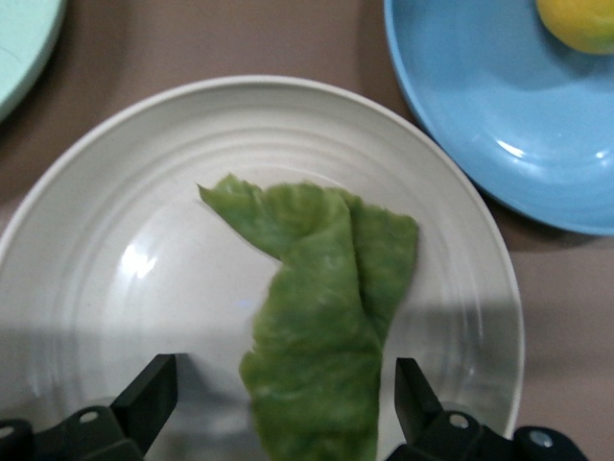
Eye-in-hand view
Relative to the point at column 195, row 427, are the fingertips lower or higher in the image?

higher

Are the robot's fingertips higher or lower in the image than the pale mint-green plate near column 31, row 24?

lower

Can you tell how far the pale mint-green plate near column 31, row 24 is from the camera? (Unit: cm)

14.0cm

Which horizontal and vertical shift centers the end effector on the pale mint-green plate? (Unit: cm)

left: 9.5cm, up: 14.3cm

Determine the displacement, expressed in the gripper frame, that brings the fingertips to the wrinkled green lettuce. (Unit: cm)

right: 1.1cm, up: 1.6cm, back: 3.0cm

